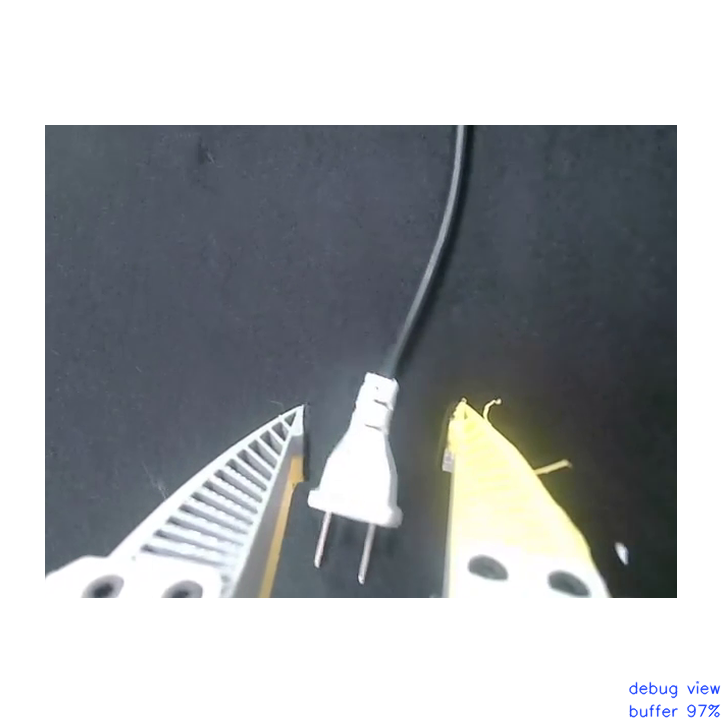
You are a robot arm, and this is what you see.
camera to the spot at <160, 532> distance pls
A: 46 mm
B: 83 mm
B
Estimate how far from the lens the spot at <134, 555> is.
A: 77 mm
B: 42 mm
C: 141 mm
A
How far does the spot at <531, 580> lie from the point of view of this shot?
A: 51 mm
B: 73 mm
B
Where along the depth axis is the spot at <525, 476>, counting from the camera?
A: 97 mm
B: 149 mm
A
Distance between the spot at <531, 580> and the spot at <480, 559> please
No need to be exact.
8 mm
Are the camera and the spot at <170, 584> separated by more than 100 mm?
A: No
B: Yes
A
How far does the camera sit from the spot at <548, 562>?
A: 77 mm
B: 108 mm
A
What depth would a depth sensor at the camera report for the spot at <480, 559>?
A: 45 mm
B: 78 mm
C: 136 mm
B
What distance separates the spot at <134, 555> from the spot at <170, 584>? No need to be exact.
12 mm
